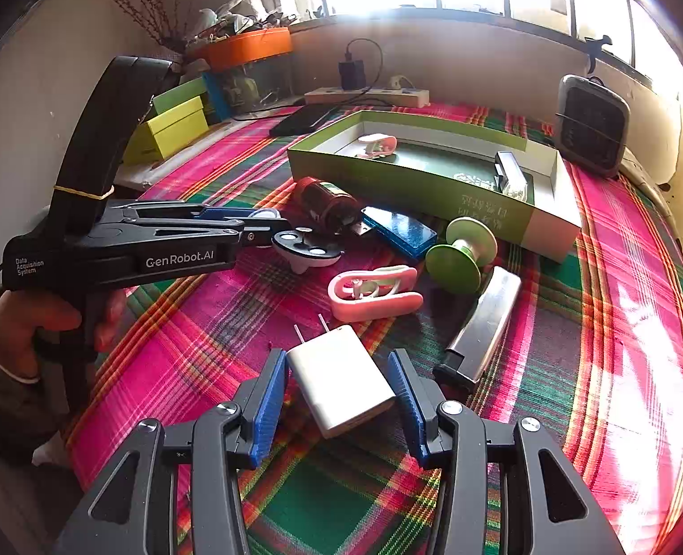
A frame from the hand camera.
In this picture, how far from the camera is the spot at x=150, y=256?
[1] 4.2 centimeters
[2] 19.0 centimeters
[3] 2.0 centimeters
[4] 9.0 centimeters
[4] 9.0 centimeters
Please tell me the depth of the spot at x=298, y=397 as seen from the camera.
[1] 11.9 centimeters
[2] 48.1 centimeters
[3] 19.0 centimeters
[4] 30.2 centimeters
[1] 11.9 centimeters
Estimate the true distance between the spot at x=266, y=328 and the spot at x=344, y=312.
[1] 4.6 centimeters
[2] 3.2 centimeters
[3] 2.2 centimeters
[1] 4.6 centimeters
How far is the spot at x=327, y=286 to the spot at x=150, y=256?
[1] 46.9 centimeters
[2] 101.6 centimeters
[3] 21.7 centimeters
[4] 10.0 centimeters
[4] 10.0 centimeters
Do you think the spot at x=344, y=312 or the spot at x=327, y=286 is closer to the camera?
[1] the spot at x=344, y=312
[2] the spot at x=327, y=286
[1] the spot at x=344, y=312
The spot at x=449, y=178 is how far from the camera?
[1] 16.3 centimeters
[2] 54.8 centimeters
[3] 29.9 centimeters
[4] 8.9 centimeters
[1] 16.3 centimeters
